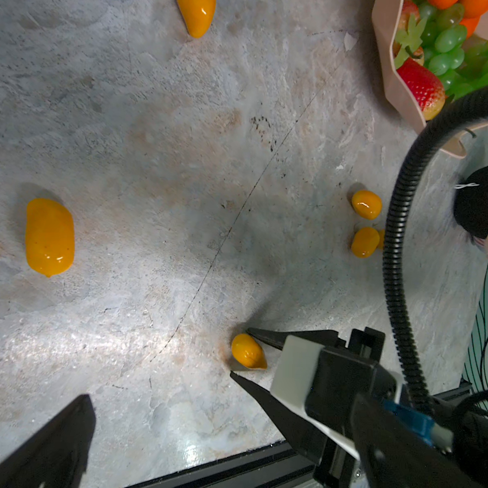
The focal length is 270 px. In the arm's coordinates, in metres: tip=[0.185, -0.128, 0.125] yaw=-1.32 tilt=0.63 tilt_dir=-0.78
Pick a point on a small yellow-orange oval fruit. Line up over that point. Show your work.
Small yellow-orange oval fruit: pixel (49, 239)
Spot straight below the gripper: (134, 301)
Offset right in the image ≈ -0.048 m
Offset up in the image ≈ 0.047 m
Image right, in the arm's axes = (cos(yaw), sin(yaw)) = (cos(-1.32), sin(-1.32)) = (0.248, -0.969)
Image up, in the arm's axes = (-sin(yaw), cos(yaw)) = (0.969, 0.248)
Move = offset right × image right + offset up × image up = -0.048 × (0.248, -0.969) + 0.047 × (0.969, 0.248) = (0.034, 0.058) m
New position = tip + move = (0.185, -0.128) + (0.034, 0.058) = (0.219, -0.070) m
Distance to move = √(0.034² + 0.058²) = 0.067 m
Lined up before the move (within 0.02 m)? 0.067 ≥ 0.02, so no
